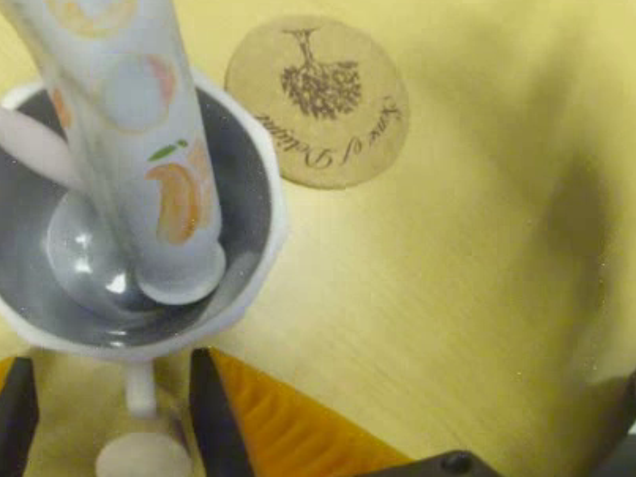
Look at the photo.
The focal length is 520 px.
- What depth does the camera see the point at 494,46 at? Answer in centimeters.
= 29.9
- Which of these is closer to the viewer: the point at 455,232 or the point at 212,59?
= point at 212,59
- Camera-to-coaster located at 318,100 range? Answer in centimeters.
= 24.5
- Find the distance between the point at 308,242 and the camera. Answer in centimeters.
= 24.4
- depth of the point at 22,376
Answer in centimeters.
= 12.6
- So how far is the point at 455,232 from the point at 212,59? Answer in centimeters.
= 16.8
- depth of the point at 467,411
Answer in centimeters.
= 27.7
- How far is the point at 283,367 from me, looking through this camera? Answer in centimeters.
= 23.7
